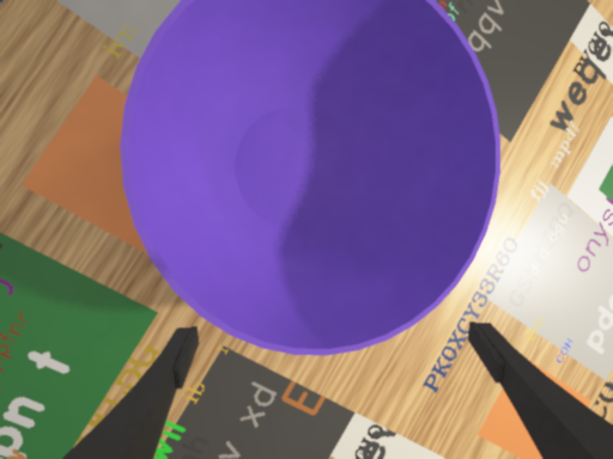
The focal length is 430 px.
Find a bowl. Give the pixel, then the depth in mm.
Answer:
[310,165], 258 mm

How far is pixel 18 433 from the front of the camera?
0.746 feet

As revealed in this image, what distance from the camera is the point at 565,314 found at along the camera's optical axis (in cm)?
33.4

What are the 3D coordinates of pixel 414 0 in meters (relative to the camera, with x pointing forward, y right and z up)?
(0.199, 0.050, 0.106)

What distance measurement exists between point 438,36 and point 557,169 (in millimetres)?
169

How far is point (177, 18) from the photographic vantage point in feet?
0.548

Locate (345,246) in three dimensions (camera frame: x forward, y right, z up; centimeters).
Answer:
(26.0, 2.3, -1.0)

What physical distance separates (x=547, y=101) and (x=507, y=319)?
0.162m

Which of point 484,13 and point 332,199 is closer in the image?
point 332,199

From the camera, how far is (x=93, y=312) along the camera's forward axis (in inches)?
9.18

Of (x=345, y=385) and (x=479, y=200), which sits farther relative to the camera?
(x=345, y=385)

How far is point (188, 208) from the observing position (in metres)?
0.220

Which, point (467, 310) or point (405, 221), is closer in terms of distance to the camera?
point (405, 221)

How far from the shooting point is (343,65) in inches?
9.55

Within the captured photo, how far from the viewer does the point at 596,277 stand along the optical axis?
13.38 inches

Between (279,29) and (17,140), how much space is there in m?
0.143

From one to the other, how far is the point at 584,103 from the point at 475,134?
15.9 centimetres

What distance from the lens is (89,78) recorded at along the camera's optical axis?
223 mm
